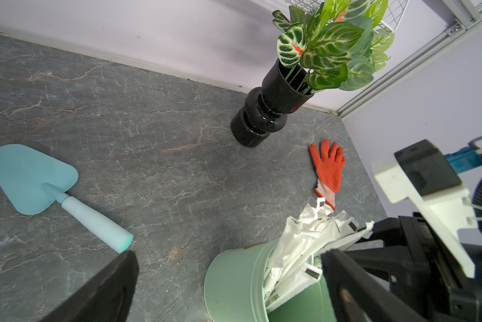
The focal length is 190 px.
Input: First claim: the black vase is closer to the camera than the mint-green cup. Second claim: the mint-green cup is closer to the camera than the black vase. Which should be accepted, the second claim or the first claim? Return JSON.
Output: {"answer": "the second claim"}
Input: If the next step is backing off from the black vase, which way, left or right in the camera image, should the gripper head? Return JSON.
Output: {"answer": "left"}
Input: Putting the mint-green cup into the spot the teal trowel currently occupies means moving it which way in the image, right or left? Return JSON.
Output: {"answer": "left"}
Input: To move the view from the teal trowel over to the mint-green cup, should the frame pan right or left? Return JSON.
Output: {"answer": "right"}
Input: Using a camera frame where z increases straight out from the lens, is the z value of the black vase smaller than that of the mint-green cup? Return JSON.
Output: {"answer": "no"}
